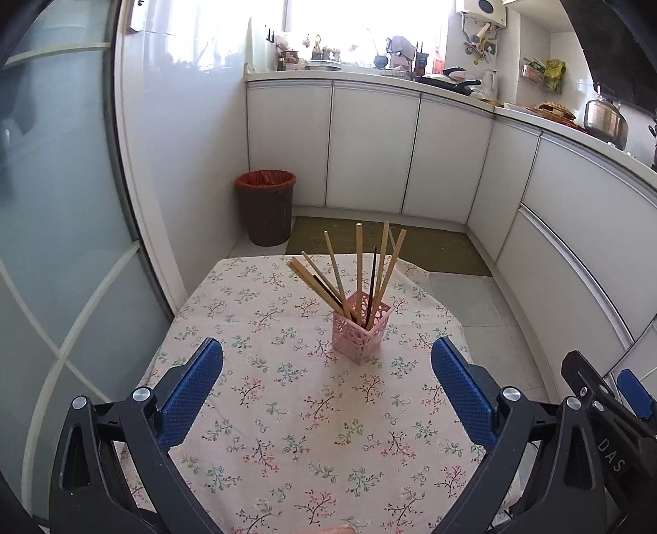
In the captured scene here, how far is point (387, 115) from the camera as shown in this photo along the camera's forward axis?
1018 millimetres

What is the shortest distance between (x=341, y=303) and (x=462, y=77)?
152.5 cm

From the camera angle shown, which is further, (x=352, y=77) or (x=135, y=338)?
(x=352, y=77)

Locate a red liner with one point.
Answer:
[265, 179]

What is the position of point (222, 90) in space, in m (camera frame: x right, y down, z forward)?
(-0.403, -0.672, 0.751)

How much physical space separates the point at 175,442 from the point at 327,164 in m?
1.266

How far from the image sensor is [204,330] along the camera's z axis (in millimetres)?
467

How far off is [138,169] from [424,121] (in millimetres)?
1154

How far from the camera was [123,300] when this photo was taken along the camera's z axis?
35.2 cm

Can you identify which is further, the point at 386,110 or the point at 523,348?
the point at 386,110

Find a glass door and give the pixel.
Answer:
[44, 246]

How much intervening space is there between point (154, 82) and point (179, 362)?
0.640m

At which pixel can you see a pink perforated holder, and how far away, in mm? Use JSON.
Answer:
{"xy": [361, 329], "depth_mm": 377}

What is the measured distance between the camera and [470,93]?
103.3cm

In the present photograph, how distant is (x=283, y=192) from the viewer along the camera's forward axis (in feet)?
3.378

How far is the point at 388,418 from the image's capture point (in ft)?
1.158

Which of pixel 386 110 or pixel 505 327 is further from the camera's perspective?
pixel 386 110

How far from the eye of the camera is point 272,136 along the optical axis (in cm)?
110.9

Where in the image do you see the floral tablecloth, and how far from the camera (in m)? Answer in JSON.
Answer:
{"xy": [286, 434], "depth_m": 0.326}

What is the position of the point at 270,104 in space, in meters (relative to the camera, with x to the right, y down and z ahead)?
(-0.268, -0.758, 1.007)

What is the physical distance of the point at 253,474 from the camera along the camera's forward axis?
0.877 feet
